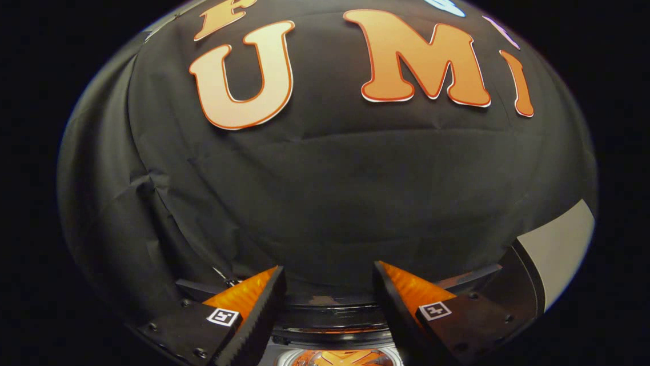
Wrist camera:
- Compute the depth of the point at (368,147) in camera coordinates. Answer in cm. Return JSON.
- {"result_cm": 40.2}
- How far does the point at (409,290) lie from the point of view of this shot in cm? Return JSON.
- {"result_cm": 8.6}
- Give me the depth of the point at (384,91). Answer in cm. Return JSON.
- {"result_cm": 32.7}
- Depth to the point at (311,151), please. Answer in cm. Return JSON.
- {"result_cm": 42.2}
